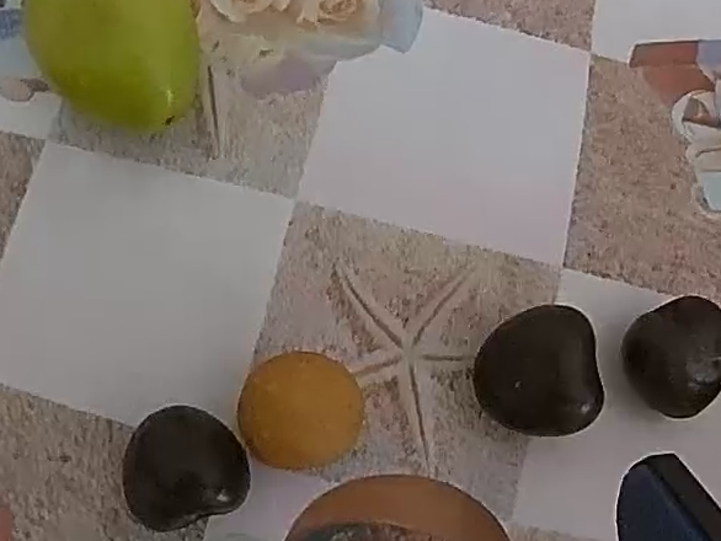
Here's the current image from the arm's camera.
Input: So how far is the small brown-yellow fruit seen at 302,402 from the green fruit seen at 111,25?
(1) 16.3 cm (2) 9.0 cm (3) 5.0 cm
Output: 2
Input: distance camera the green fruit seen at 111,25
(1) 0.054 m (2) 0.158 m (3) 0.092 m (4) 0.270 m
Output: 2
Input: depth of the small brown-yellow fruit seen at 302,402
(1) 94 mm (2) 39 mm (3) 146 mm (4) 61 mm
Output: 3
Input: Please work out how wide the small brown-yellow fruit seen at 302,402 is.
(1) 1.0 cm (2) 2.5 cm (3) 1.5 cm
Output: 2
